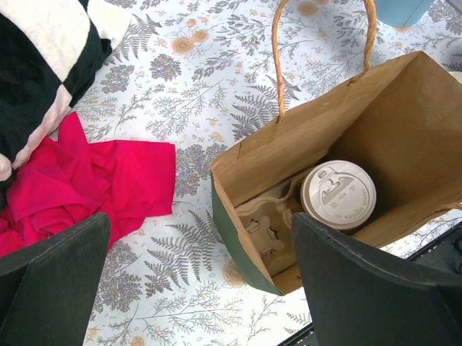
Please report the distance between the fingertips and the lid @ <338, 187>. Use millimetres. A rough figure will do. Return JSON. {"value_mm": 288}
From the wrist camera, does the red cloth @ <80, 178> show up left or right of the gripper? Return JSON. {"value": "left"}
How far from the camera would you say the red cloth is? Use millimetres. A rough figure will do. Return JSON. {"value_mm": 476}
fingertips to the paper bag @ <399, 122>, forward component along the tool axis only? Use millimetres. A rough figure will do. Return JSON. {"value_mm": 167}
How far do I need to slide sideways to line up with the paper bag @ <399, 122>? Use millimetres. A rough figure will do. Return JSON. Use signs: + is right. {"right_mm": 202}
